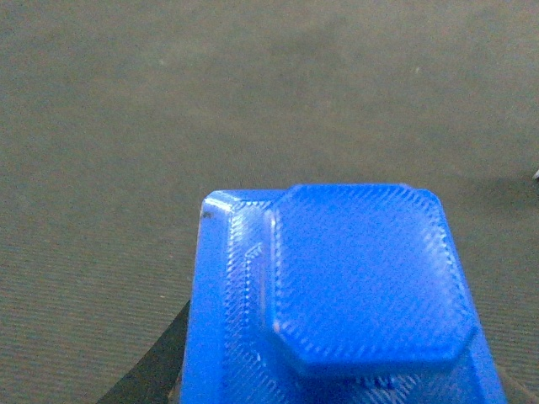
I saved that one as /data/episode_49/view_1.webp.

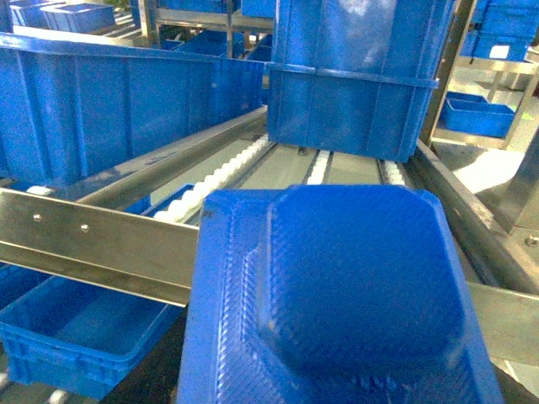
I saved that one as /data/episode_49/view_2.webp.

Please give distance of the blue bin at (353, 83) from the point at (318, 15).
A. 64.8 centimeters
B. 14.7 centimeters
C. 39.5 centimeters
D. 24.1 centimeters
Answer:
B. 14.7 centimeters
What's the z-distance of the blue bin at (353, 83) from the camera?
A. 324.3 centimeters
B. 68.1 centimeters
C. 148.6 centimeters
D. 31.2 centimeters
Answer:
B. 68.1 centimeters
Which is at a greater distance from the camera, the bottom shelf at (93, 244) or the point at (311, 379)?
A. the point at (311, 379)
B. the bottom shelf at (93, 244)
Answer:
B. the bottom shelf at (93, 244)
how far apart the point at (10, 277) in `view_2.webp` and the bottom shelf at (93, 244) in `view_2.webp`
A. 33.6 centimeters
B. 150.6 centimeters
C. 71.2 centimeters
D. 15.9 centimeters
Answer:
C. 71.2 centimeters
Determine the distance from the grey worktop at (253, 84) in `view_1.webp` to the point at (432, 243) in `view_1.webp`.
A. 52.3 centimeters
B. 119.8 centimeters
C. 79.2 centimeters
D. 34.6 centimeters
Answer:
D. 34.6 centimeters
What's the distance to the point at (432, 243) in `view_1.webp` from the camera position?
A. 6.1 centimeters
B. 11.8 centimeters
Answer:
A. 6.1 centimeters
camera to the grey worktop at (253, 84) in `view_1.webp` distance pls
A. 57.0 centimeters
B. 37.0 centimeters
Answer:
B. 37.0 centimeters
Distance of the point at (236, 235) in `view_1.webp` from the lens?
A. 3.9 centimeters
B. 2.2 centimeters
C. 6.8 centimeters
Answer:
C. 6.8 centimeters
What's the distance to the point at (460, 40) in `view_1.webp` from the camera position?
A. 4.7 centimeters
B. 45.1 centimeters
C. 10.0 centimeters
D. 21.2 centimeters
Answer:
B. 45.1 centimeters
